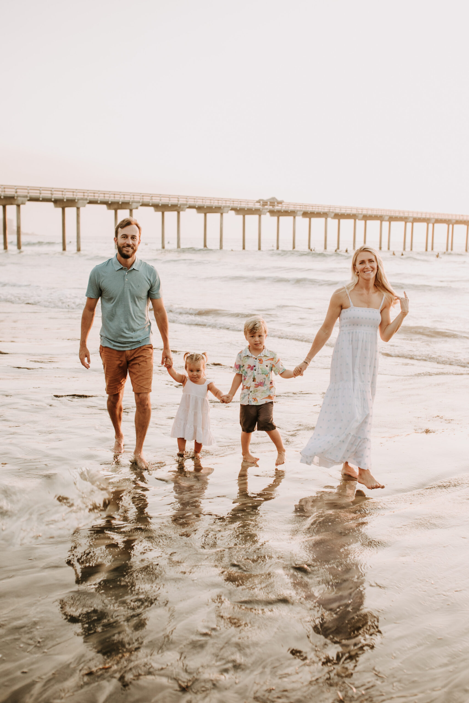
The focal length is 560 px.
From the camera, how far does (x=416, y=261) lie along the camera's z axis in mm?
34656

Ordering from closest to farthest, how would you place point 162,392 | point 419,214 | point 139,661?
point 139,661, point 162,392, point 419,214

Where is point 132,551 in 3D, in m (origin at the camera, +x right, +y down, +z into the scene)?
(-0.43, 0.84, 2.36)

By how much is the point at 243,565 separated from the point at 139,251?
43.9 m

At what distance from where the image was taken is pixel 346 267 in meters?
27.5

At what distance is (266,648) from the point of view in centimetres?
177

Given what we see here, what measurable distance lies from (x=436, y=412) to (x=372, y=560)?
2.85m

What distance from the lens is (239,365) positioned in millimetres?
3709

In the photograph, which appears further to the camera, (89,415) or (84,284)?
(84,284)

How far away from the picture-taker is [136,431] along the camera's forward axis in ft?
12.1

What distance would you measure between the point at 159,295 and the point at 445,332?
7.04 metres

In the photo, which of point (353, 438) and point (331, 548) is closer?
point (331, 548)

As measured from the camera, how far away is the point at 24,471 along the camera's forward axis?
3.17 meters

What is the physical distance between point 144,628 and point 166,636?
0.08 meters

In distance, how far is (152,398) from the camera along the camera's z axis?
529cm

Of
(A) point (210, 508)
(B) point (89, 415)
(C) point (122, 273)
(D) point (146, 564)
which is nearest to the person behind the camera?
(D) point (146, 564)

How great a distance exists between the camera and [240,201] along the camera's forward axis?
39.2 metres

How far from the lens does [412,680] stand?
5.45 ft

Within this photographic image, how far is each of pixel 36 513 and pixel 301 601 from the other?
1394mm

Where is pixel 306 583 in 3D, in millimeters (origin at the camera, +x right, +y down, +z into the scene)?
(273, 883, 2137)

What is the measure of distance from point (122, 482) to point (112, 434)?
3.23ft

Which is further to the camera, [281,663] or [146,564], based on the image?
[146,564]

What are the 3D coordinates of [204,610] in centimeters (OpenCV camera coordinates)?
(-11, 90, 195)
